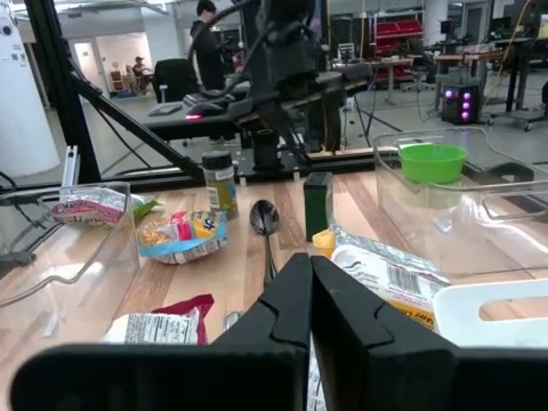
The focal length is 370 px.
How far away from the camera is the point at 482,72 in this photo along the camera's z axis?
4.385 meters

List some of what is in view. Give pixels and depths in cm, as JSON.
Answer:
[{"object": "table", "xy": [295, 228], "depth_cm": 54.6}]

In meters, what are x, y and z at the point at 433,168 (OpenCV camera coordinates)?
(0.274, -0.064, 0.641)

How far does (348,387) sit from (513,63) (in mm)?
5239

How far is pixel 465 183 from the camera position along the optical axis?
0.647 m

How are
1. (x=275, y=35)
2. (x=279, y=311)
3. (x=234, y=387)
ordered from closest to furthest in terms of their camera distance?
(x=234, y=387) → (x=279, y=311) → (x=275, y=35)

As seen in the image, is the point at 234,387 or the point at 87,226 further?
the point at 87,226

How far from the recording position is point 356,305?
0.073m

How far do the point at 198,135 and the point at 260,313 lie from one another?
118.8 centimetres

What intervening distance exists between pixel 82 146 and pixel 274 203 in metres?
0.395

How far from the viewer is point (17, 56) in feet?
12.138

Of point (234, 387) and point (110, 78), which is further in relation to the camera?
point (110, 78)

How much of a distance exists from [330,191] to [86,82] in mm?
514

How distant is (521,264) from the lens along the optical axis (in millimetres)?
401

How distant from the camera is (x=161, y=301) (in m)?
0.406

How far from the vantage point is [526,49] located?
3.978 meters

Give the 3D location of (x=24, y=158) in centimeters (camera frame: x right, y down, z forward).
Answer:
(-253.5, -48.2, 379.9)

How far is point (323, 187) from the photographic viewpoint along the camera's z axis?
1.524 feet
